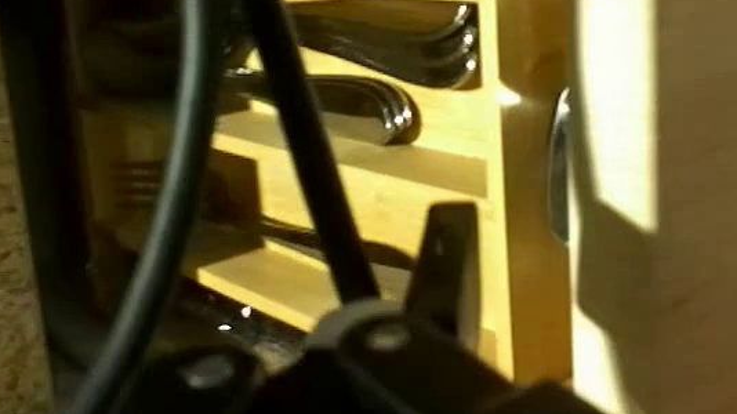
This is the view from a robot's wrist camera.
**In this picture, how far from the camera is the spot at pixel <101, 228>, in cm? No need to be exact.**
42 centimetres

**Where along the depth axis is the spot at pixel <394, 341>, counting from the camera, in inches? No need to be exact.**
5 inches

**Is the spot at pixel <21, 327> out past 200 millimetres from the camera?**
yes

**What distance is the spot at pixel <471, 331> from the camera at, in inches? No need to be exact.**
5 inches

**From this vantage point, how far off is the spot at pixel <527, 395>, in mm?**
97 millimetres

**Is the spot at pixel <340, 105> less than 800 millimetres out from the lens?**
yes

